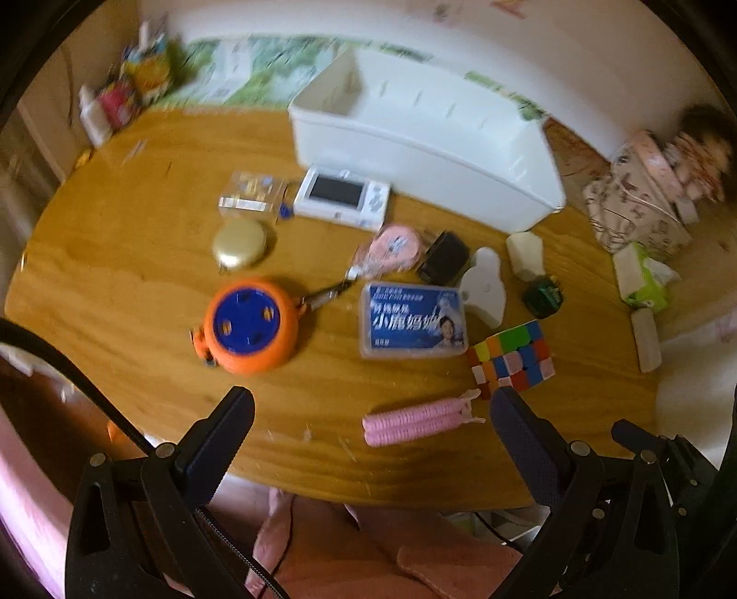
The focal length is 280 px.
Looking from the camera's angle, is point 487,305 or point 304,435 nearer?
point 304,435

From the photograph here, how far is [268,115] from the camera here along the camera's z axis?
0.31m

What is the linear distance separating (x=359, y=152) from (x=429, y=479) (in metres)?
0.30

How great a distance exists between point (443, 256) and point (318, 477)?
0.733 ft

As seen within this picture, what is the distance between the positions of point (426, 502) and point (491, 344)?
15.2 cm

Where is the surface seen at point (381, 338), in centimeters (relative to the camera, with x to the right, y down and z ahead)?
(0.8, 2.3, 21.0)

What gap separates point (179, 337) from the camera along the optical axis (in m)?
0.21

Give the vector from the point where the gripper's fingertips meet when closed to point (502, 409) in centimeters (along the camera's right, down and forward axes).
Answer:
(5.0, 0.3, -3.7)

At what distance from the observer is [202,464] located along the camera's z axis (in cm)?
6.3

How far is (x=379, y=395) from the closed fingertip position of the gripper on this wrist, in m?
0.10

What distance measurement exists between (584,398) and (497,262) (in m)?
0.21

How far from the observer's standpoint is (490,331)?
0.26 m

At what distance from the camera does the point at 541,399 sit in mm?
257

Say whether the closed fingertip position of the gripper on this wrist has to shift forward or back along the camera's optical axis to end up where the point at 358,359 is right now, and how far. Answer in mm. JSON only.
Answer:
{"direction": "forward", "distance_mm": 103}

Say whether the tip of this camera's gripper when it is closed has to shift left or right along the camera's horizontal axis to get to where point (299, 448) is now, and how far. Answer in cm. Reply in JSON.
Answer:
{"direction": "left", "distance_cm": 5.6}

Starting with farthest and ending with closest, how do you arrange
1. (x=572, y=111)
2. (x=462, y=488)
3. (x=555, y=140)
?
(x=555, y=140) > (x=572, y=111) > (x=462, y=488)

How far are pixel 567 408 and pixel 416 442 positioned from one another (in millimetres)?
199

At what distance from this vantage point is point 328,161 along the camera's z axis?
0.842 feet

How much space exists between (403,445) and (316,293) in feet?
0.48

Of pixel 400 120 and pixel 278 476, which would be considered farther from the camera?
pixel 400 120

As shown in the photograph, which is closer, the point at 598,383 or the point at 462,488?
the point at 462,488

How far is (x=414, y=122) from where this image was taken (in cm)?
35.2

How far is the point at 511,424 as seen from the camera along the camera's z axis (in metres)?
0.09

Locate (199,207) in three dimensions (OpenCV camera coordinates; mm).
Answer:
(-179, -106, 247)

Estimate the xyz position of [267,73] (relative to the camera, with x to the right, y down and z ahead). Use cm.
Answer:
(-16.7, -38.4, 32.4)

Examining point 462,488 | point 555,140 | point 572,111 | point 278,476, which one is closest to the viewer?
point 278,476

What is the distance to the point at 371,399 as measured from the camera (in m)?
0.23
